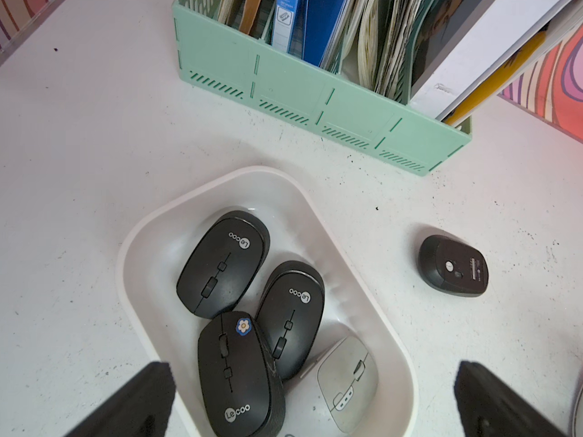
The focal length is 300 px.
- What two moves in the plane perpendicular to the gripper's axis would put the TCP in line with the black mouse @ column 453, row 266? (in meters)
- The in-plane displacement from the gripper axis to the black mouse @ column 453, row 266 amounts to 0.160 meters to the right and 0.119 meters down.
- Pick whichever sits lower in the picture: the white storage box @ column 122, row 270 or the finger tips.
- The finger tips are lower in the picture.
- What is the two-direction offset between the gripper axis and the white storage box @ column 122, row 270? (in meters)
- To line the gripper up with the white storage box @ column 122, row 270 in its own frame, it should move 0.132 meters to the left and 0.043 meters down.
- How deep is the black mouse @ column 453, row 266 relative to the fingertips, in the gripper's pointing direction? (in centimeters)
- Around 21.4 centimeters forward.
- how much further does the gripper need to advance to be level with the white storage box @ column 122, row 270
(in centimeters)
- Roughly 10.7 centimeters ahead of the tips.
